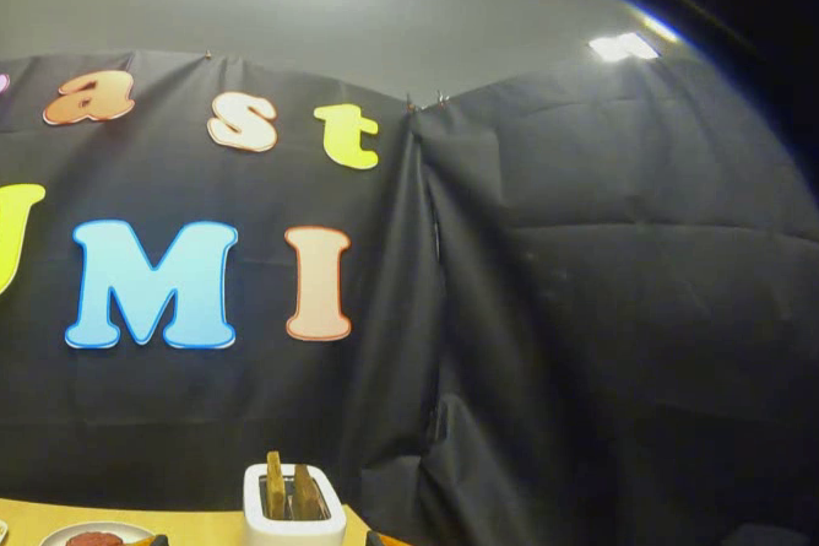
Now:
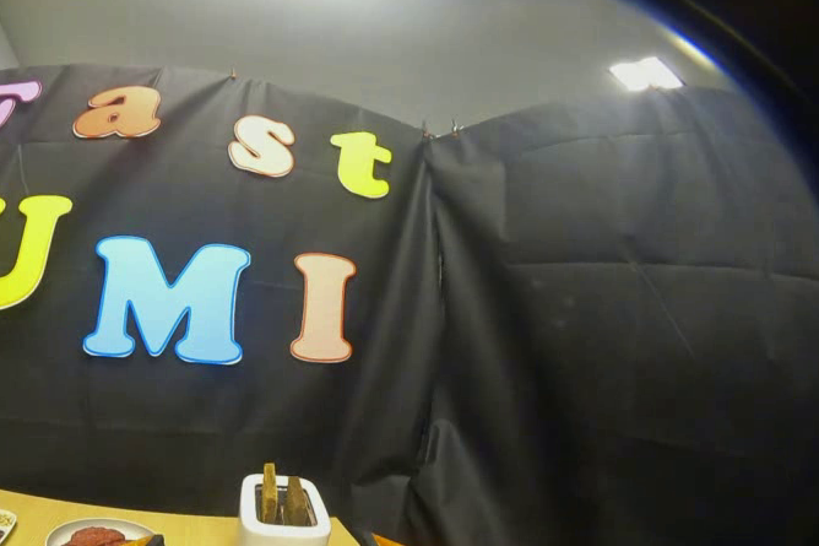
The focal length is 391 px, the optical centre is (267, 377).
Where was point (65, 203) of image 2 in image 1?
[38, 190]
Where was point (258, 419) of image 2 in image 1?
[257, 404]
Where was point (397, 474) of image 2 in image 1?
[407, 454]
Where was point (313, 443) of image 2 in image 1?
[317, 427]
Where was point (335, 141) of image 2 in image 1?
[318, 114]
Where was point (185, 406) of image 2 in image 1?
[179, 396]
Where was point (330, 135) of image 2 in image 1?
[313, 108]
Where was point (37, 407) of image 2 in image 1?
[22, 407]
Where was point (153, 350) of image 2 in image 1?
[140, 337]
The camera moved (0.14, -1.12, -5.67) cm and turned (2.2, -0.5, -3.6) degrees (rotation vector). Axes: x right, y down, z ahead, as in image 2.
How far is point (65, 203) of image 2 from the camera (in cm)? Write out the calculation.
Same point in image 1: (38, 190)
Lens distortion: too large to triangulate
Estimated depth ≈ 74.8 cm
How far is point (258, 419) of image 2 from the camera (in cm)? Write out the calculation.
Same point in image 1: (257, 404)
Lens distortion: small
With the camera's turn undone = (257, 404) rotated by (-2.2, 0.5, 3.6) degrees = (258, 419)
Parallax in x = 258 − 258 = 0 px, too small to triangulate
Estimated depth ≈ 92.4 cm
